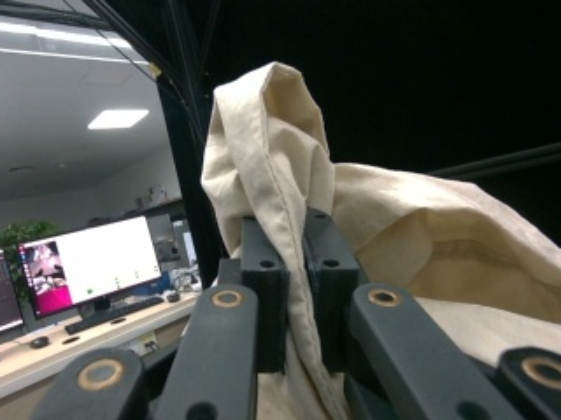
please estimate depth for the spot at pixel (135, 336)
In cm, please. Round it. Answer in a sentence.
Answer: The spot at pixel (135, 336) lies at roughly 155 cm from the camera.
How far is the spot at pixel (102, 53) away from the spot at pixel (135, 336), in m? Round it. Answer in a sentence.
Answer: The real-world distance between the spot at pixel (102, 53) and the spot at pixel (135, 336) is approximately 1.62 m.
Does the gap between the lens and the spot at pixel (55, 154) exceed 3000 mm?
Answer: yes
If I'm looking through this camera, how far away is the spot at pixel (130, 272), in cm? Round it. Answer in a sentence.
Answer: The depth of the spot at pixel (130, 272) is 193 cm.
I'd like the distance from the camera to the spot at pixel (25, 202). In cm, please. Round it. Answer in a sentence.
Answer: The distance from the camera to the spot at pixel (25, 202) is 562 cm.
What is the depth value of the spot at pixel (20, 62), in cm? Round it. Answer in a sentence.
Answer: From the viewpoint of this photo, the spot at pixel (20, 62) is 303 cm away.
